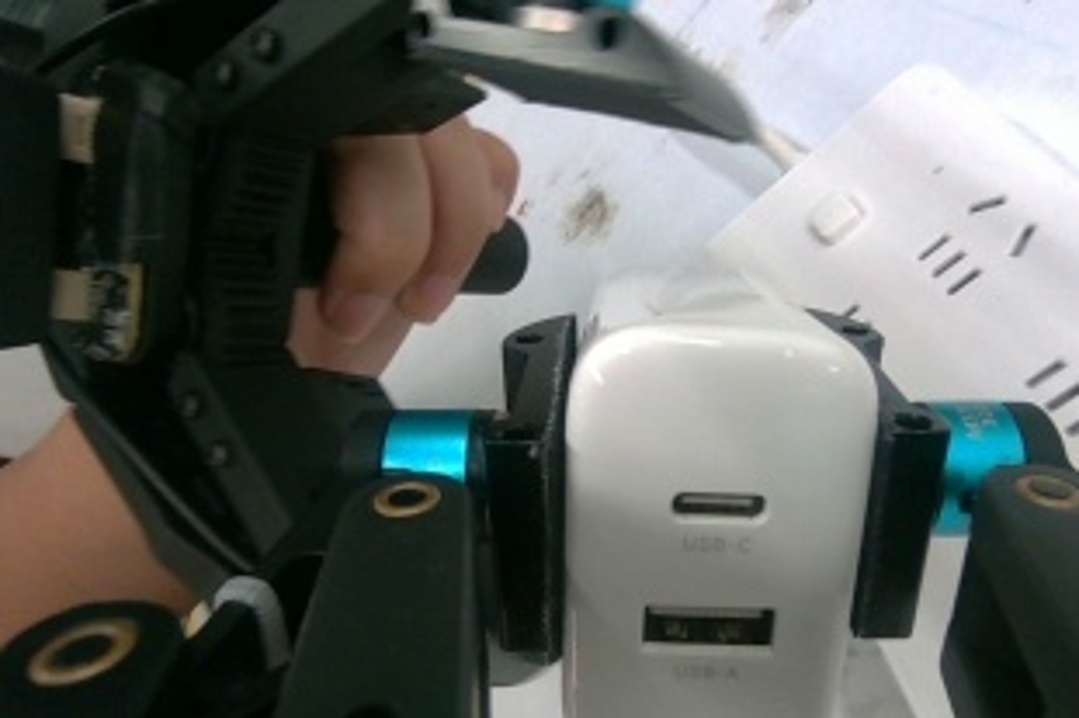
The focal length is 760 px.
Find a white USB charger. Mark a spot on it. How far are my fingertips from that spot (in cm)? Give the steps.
Where the fingertips would meet: pixel (683, 459), depth: about 11.2 cm
White USB charger: pixel (723, 397), depth: about 8.2 cm
Forward = object depth - fingertip depth = 8.2 - 11.2 = -3.0 cm
Right of the fingertips: about 0.2 cm
Down from the fingertips: about -0.9 cm
Straight-line distance = sqrt(forward^2 + right^2 + down^2) = sqrt((-3.0)^2 + 0.2^2 + (-0.9)^2) = 3.1 cm
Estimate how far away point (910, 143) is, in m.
0.190
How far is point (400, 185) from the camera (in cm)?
15.6
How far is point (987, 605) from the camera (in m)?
0.073
